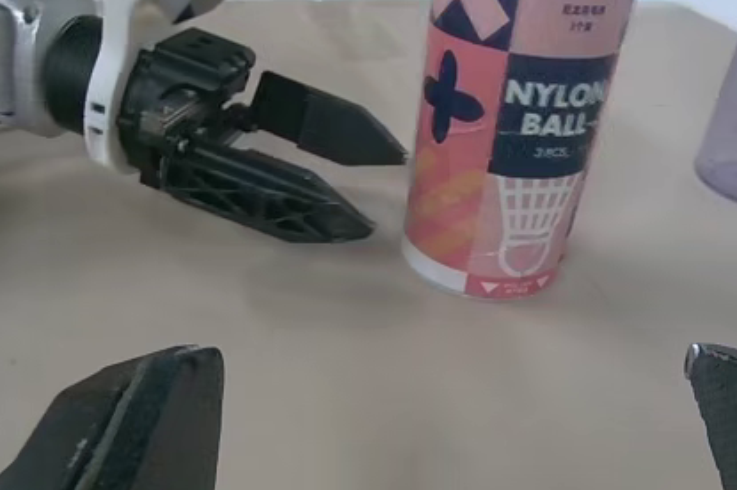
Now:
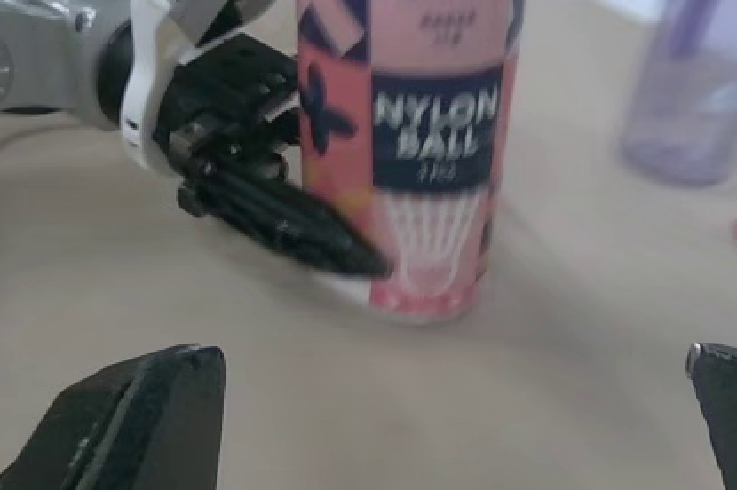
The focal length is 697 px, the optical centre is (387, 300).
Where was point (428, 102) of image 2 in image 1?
moved
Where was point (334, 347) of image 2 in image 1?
[363, 366]
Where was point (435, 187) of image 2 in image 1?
moved
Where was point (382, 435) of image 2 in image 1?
[400, 464]
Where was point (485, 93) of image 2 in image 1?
moved
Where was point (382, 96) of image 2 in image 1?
moved
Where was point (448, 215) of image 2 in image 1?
moved
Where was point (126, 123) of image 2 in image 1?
moved
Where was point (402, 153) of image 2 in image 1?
moved
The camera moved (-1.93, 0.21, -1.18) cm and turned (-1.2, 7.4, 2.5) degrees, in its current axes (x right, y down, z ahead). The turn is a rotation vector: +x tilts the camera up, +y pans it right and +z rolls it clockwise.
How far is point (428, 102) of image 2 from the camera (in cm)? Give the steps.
Match in image 1: it moved, so can't triangulate
Estimated depth ≈ 22.0 cm
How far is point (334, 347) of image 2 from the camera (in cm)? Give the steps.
Match in image 1: (363, 366)
Lens distortion: small
Corrected for the turn = (363, 366) rotated by (1.2, -7.4, -2.5) degrees = (275, 355)
Shift in x = 275 − 334 = -59 px
Pixels from centre = 275 − 387 = -112 px
Depth = (focal length × move right − pixels from centre × move ahead) / shift = (697 × (-1.93) − (-112) × (-1.18)) / (-59) = (-1345.21 − 132.16) / (-59) = -1477.37 / (-59) = 25.0 cm
